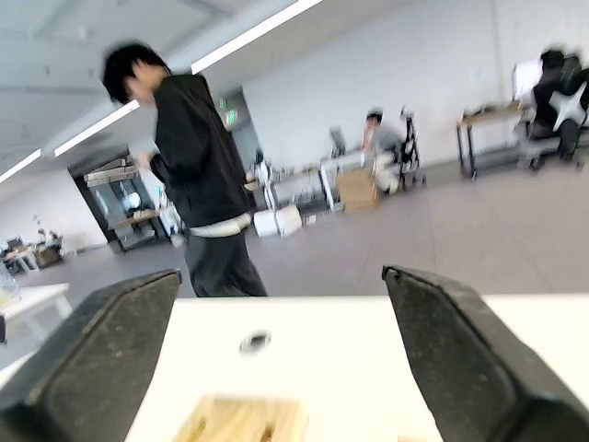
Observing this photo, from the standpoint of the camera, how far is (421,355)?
0.246 ft

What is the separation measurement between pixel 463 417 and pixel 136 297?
3.26 inches

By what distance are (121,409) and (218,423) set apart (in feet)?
0.813

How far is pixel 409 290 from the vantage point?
0.268ft

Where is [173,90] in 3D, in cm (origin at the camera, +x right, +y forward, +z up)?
(-40.9, 96.8, 52.2)

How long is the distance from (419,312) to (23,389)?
0.305 ft

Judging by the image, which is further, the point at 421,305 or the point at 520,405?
the point at 421,305

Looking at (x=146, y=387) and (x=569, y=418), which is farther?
(x=146, y=387)

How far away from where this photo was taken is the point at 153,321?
0.263 feet

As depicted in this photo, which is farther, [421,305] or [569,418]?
[421,305]

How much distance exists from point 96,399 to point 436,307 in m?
0.083

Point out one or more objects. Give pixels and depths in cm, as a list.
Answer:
- board (245,427): 26.2 cm

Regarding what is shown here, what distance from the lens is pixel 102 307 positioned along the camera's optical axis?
6.7 cm

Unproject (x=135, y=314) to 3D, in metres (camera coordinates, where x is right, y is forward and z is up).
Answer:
(-0.041, 0.073, -0.019)

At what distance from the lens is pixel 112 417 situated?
67mm

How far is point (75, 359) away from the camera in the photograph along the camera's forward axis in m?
0.061

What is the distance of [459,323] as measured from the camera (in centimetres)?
6.1

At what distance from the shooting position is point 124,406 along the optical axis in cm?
7.0
